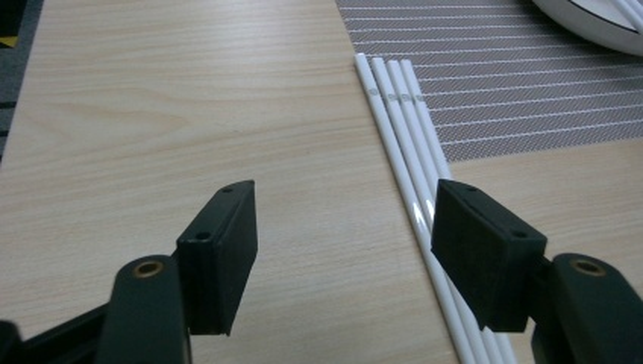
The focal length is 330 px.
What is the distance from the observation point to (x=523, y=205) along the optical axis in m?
0.178

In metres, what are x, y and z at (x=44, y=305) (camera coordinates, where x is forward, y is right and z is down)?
(0.127, -0.108, 0.048)

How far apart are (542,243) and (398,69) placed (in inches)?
6.44

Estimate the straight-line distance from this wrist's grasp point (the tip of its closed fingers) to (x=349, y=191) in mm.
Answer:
56

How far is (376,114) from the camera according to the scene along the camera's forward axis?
0.190m

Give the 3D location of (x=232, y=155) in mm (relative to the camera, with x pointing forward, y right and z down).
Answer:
(171, -46, -14)

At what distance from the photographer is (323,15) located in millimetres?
237

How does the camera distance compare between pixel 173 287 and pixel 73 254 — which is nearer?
pixel 173 287

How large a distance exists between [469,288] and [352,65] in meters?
0.169

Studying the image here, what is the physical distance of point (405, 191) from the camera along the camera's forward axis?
170 millimetres

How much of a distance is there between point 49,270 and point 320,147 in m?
0.132

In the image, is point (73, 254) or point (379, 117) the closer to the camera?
point (73, 254)

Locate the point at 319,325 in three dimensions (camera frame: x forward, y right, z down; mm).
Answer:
(136, -1, 59)

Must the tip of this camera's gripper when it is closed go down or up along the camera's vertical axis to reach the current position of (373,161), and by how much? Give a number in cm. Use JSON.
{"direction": "up", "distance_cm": 1.9}

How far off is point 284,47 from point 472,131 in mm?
131

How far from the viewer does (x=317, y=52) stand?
0.218 metres

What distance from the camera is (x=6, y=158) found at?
0.155m

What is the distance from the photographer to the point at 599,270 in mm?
63

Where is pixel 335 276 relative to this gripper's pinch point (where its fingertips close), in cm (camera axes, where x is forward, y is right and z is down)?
(3.4, -0.3, 3.5)

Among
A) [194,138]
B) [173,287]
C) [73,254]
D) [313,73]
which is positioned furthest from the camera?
[313,73]

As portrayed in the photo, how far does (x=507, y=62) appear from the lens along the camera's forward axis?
0.237 metres

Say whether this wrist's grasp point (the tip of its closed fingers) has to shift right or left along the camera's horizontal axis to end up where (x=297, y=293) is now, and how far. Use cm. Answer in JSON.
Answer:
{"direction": "left", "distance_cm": 2.0}

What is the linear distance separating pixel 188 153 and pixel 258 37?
0.099 m

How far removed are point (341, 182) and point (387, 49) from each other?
11.3cm

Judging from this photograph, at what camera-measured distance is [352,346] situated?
0.134 m

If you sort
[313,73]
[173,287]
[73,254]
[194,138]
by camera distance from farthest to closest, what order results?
[313,73], [194,138], [73,254], [173,287]
